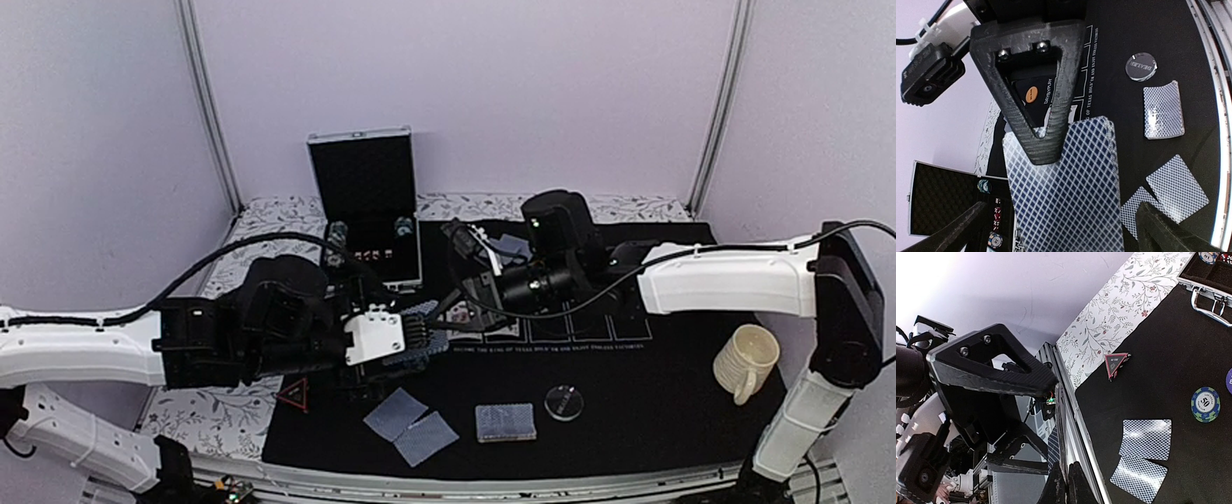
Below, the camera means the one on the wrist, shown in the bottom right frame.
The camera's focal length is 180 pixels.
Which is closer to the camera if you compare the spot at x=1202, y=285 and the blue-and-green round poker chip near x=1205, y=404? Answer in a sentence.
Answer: When the spot at x=1202, y=285 and the blue-and-green round poker chip near x=1205, y=404 are compared by distance to the camera, the closer is the blue-and-green round poker chip near x=1205, y=404.
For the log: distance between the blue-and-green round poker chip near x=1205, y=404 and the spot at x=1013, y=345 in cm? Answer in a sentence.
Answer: In the real scene, the blue-and-green round poker chip near x=1205, y=404 and the spot at x=1013, y=345 are separated by 22.6 centimeters, point to point.
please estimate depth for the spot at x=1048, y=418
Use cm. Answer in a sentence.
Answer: The distance between the lens and the spot at x=1048, y=418 is 47.2 centimeters.
